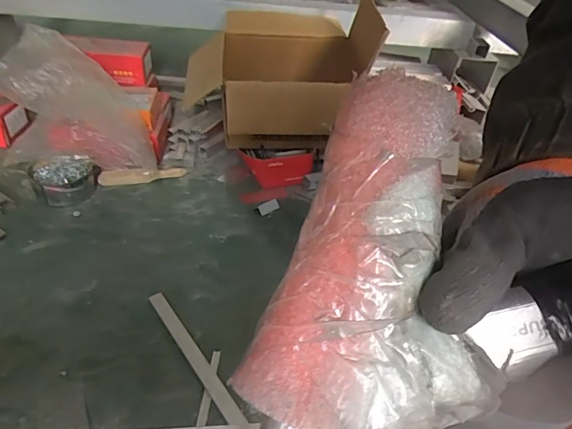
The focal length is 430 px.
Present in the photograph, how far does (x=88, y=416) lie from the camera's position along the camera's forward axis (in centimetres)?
78.1

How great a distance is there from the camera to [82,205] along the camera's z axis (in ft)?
4.123

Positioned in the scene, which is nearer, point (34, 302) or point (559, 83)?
point (559, 83)

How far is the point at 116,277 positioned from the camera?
1034mm

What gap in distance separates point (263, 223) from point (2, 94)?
989 mm

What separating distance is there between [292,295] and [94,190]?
1.294 metres

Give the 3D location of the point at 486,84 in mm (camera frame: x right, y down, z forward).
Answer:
(793, -515, 1696)

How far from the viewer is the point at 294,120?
1262 millimetres

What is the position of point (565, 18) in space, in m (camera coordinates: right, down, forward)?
(0.173, -0.121, 0.265)

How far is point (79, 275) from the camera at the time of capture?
40.90 inches

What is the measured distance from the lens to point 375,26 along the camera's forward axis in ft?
5.116

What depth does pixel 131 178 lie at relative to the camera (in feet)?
4.417

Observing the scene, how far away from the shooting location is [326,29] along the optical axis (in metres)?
1.502

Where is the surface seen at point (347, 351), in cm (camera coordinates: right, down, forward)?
(2.2, 4.8, 15.0)

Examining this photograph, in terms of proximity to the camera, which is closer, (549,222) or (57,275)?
(549,222)

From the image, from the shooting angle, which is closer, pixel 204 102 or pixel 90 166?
pixel 90 166

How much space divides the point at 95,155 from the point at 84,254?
377 mm

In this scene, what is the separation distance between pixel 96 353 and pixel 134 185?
61.4 centimetres

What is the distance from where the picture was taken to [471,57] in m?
1.686

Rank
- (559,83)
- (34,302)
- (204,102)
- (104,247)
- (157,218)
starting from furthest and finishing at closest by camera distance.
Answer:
(204,102), (157,218), (104,247), (34,302), (559,83)

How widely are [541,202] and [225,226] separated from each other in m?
1.109

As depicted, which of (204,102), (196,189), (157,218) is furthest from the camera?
(204,102)

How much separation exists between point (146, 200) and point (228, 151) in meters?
0.362
